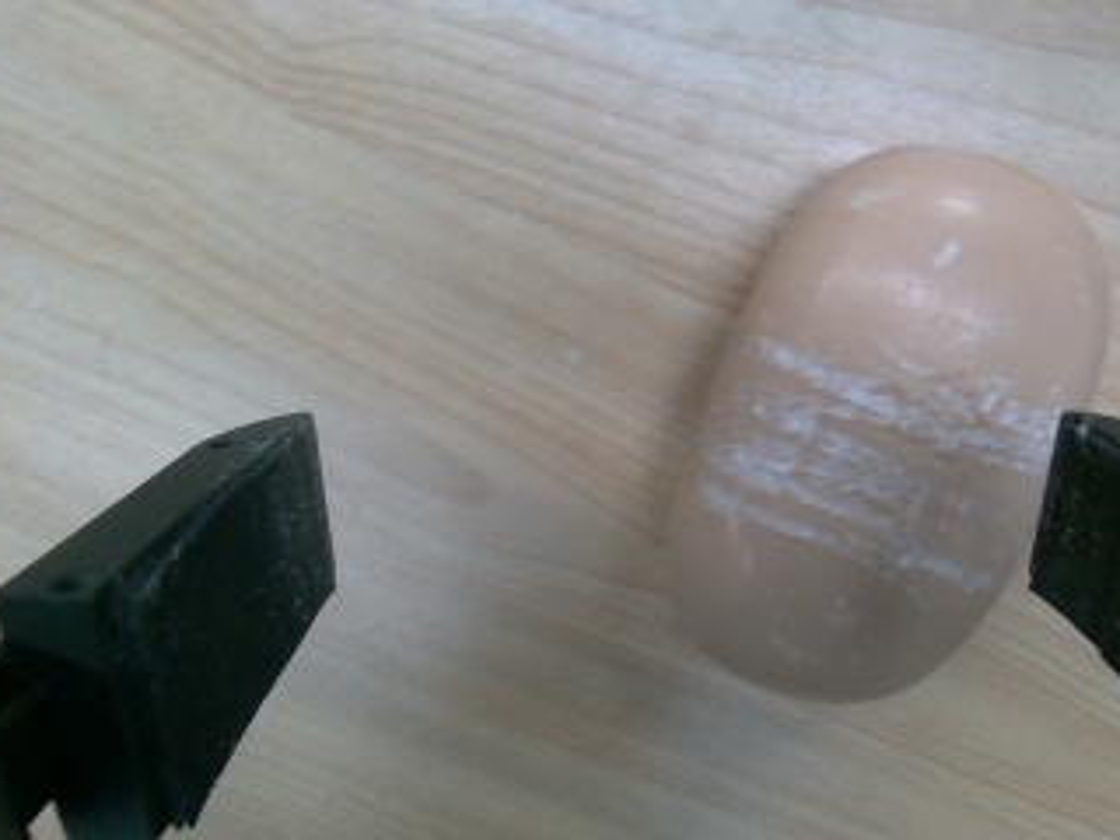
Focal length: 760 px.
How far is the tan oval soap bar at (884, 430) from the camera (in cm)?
11.9
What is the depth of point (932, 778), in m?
0.15
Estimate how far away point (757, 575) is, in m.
0.12
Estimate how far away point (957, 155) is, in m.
0.12
